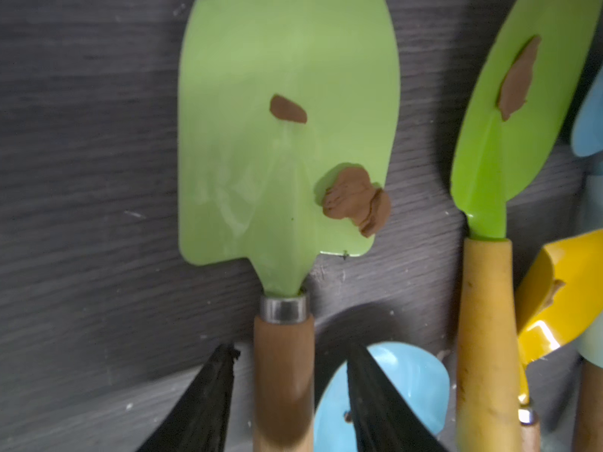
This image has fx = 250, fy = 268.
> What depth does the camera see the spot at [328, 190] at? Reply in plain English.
The spot at [328, 190] is at a depth of 0.087 metres.
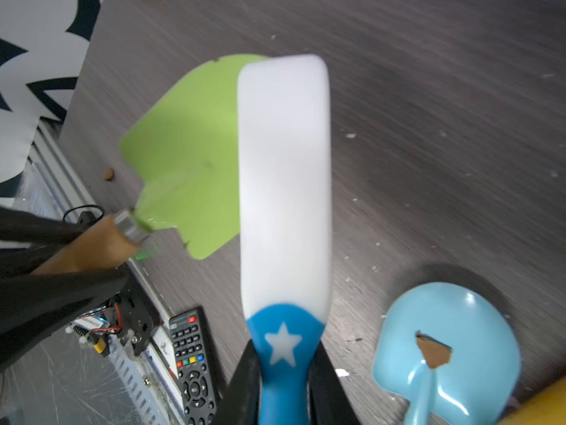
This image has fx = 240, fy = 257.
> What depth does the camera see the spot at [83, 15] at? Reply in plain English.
The spot at [83, 15] is at a depth of 0.360 metres.
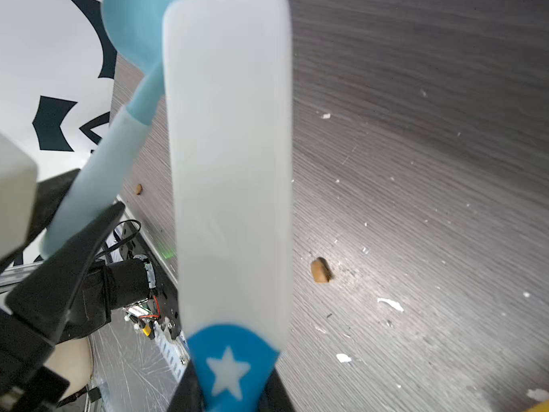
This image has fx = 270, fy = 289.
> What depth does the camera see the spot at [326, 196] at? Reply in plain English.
The spot at [326, 196] is at a depth of 0.219 metres.
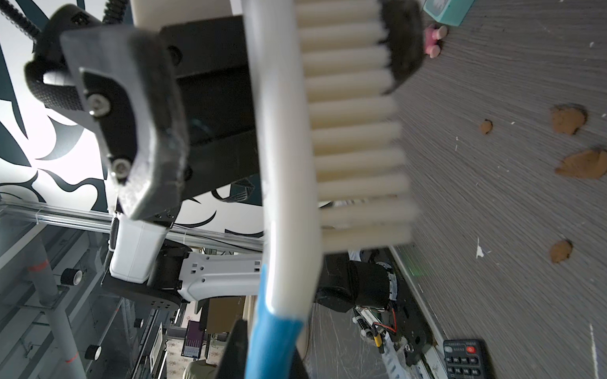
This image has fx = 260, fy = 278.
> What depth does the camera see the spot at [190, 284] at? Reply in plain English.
The spot at [190, 284] is at a depth of 0.389 metres.
